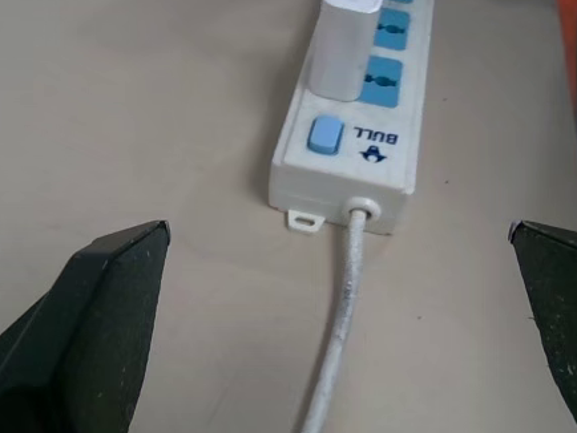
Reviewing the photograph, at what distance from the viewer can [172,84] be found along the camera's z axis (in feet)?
0.854

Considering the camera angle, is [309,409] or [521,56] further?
[521,56]

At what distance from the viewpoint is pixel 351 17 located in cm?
19.1

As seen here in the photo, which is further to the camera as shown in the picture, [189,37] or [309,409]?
[189,37]

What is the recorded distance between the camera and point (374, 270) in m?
0.213

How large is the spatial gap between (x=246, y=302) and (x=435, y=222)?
90 mm

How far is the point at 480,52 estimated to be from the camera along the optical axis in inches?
11.75

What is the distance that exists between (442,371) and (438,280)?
0.037 m

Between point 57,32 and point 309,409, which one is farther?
point 57,32

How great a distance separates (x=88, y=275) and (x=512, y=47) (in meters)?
0.302

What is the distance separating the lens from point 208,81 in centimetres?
26.3

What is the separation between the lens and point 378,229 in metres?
0.219

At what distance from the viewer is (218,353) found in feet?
0.617

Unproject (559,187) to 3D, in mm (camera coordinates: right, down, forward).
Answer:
(129, -14, 248)

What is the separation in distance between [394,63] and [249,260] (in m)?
0.111

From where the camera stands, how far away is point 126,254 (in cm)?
8.1

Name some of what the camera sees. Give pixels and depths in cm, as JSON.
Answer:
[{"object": "small blue switch", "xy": [326, 134], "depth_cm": 20.7}, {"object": "plain white cube-shaped charger", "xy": [346, 25], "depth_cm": 19.4}]

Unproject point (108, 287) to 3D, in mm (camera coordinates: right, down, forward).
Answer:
(-25, 10, 72)
